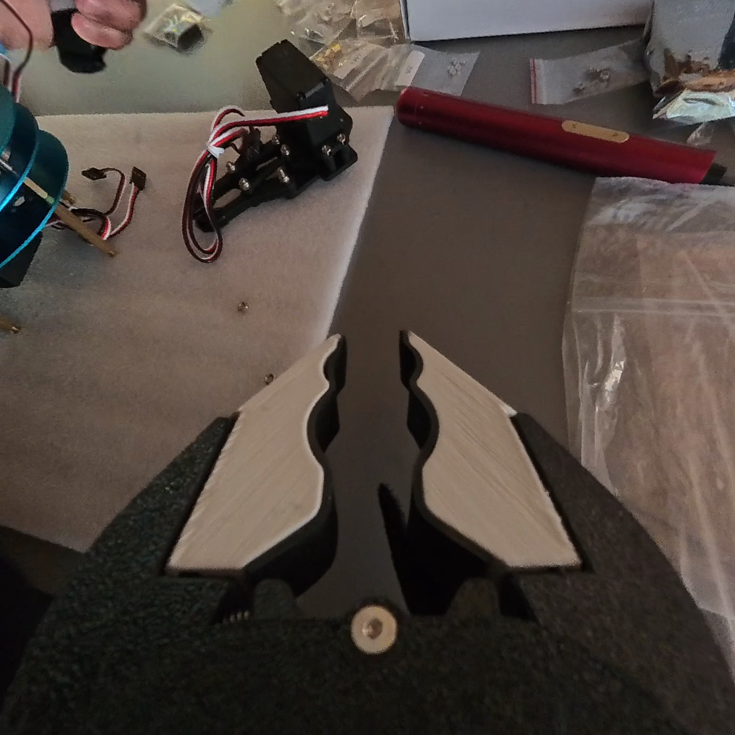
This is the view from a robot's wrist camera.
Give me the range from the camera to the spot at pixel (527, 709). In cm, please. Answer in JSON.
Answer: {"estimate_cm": 4.3}
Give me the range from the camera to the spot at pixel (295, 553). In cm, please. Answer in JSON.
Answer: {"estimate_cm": 6.7}
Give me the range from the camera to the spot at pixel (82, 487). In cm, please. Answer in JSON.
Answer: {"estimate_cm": 19.0}
